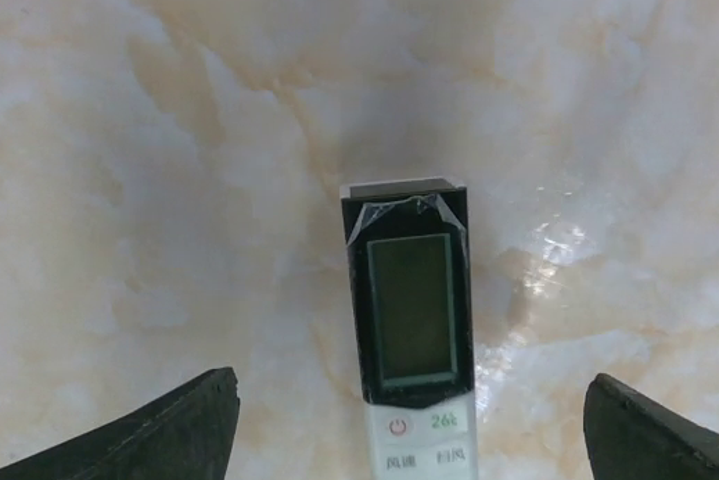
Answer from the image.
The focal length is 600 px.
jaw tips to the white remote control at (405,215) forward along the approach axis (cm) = 2
